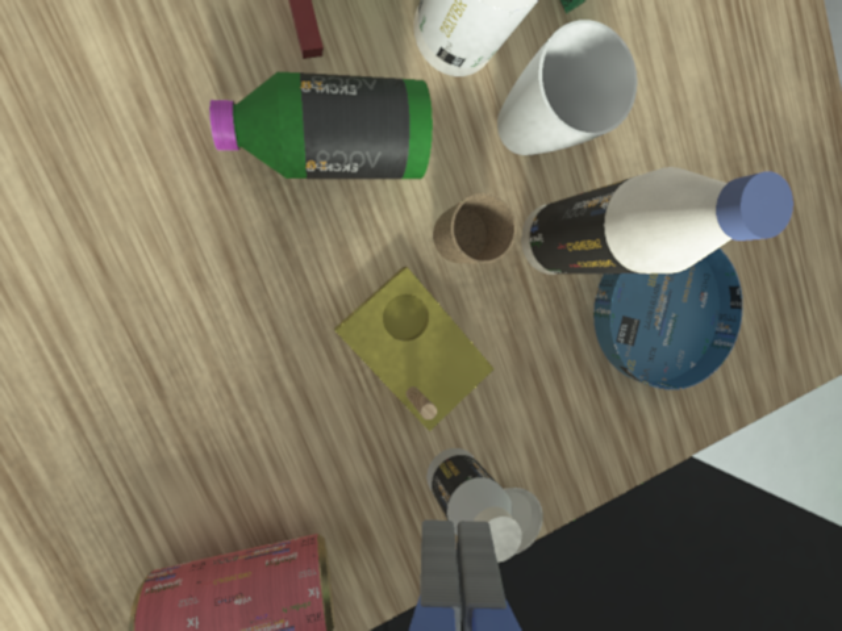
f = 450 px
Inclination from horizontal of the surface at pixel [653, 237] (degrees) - 65°
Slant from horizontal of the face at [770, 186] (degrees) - 0°
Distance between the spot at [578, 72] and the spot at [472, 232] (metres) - 0.14 meters
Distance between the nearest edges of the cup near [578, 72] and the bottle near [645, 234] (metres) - 0.03 meters
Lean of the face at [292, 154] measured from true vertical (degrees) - 44°
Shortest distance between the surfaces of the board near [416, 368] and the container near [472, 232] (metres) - 0.03 meters
